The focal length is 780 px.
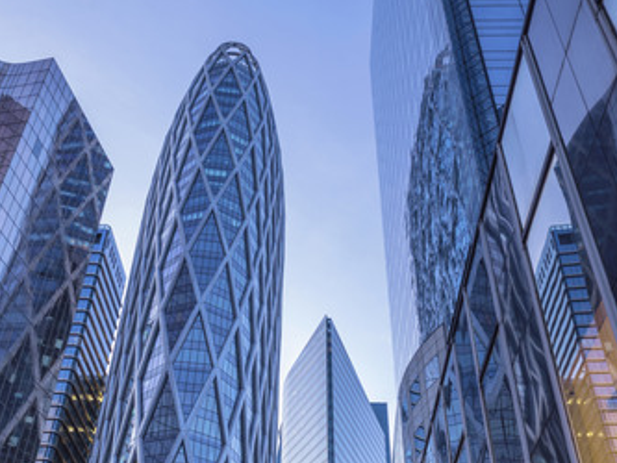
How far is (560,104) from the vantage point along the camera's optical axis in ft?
30.6

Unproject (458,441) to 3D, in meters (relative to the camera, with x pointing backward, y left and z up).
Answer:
(-17.19, -3.26, -4.56)

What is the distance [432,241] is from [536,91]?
45095mm

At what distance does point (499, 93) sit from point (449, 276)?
440 inches

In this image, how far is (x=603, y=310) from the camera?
809cm

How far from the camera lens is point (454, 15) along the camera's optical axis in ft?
174

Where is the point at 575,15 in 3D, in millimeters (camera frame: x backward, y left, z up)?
(-8800, -3019, 2451)

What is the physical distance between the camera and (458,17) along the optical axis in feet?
173

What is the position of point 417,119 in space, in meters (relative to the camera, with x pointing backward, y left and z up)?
(-66.39, -9.33, 9.63)

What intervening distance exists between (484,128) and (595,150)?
35.2 metres

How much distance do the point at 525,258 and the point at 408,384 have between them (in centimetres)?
6201

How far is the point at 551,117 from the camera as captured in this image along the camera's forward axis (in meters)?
9.66

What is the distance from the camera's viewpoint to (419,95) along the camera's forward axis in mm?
65816

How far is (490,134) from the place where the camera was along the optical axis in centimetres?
4141

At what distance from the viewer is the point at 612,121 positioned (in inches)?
297

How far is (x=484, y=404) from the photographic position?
553 inches
